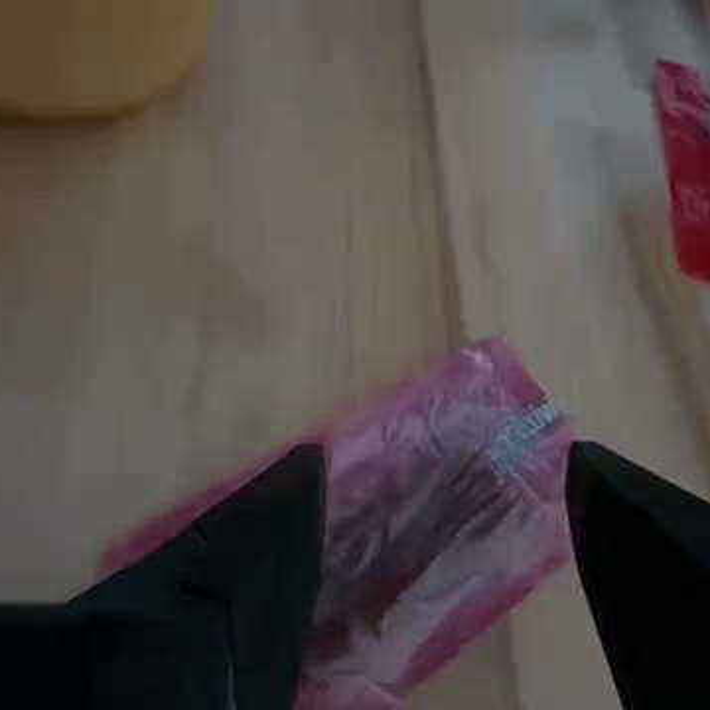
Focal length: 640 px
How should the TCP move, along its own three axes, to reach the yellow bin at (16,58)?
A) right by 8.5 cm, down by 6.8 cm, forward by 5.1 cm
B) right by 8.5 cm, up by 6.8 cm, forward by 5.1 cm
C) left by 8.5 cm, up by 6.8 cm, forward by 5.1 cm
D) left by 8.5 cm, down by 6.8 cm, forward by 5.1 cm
C
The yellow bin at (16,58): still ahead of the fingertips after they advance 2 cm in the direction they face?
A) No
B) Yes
B
